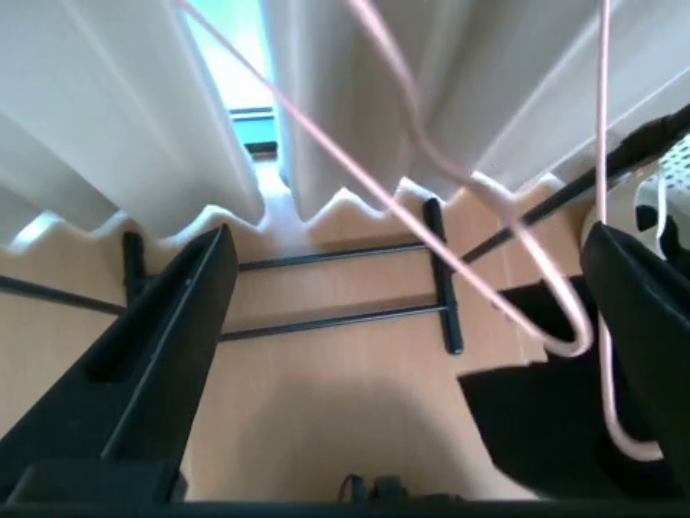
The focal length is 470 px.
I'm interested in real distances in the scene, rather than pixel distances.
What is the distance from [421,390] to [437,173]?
1.723 ft

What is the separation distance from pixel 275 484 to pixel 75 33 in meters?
0.931

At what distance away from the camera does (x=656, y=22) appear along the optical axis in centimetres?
60.4

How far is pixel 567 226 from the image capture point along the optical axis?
1.245 meters

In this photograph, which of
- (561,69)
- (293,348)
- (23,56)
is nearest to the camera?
(23,56)

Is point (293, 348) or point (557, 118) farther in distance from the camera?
point (293, 348)

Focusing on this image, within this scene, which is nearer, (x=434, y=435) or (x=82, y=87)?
(x=82, y=87)

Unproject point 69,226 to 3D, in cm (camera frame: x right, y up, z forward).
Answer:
(-67.2, 7.9, 119.1)

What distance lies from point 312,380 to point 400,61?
2.491ft

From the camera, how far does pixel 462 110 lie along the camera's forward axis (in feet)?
2.717

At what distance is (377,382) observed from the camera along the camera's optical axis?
44.45 inches

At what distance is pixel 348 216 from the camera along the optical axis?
1.222m

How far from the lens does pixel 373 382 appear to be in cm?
112.8

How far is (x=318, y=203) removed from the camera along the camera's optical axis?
1.120 m

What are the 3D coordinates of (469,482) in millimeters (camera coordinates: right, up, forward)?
(296, -531, 1084)

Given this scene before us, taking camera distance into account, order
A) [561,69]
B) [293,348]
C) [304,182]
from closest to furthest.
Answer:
[561,69], [304,182], [293,348]

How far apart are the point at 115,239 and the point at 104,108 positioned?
542 millimetres

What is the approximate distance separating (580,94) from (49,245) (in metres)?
1.224

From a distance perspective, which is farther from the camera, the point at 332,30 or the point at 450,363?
the point at 450,363

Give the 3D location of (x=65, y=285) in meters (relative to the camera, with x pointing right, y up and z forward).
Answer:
(-0.666, -0.064, 1.163)

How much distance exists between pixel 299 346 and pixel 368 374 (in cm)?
18.1

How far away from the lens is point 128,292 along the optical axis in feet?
3.726

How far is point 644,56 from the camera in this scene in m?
0.658
